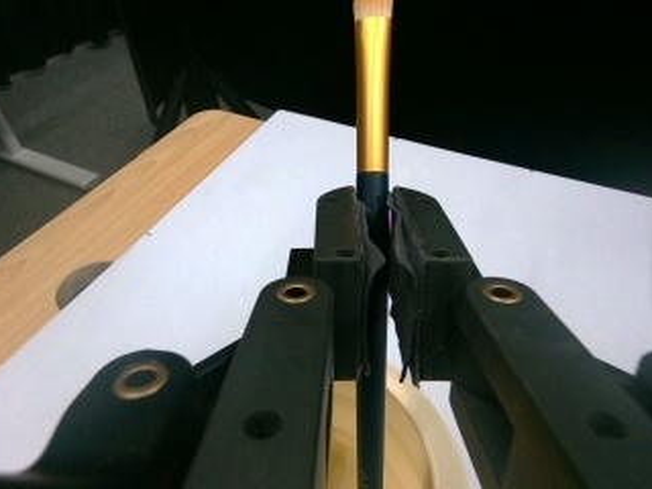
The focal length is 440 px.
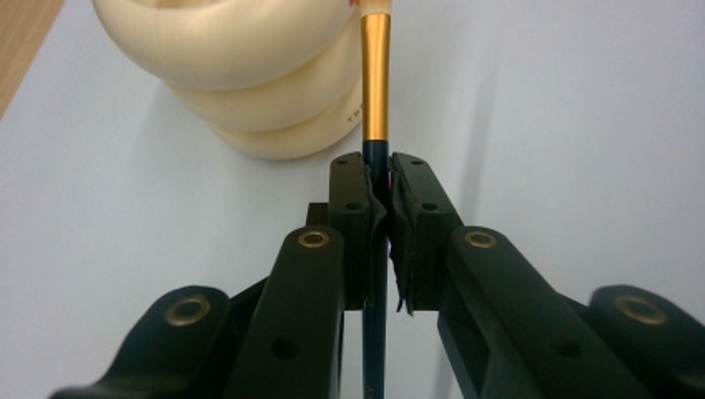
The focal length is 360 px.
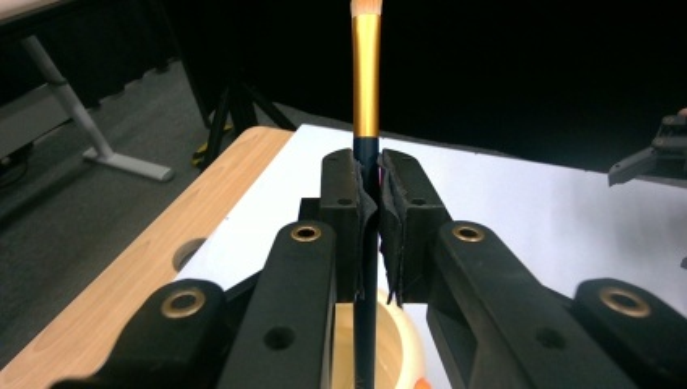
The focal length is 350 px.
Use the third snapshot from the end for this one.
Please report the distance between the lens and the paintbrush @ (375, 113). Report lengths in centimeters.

Roughly 10.5 cm from the viewpoint.

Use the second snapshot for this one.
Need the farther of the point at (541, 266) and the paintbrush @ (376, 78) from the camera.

Looks like the point at (541, 266).

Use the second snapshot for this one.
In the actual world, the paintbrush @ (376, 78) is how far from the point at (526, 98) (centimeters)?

About 12.3 cm apart.

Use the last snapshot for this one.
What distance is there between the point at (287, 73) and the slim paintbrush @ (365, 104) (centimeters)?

121.0 cm or so.

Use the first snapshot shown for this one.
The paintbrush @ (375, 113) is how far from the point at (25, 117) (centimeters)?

The distance is about 199.6 cm.

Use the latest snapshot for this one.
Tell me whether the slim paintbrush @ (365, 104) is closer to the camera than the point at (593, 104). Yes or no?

yes

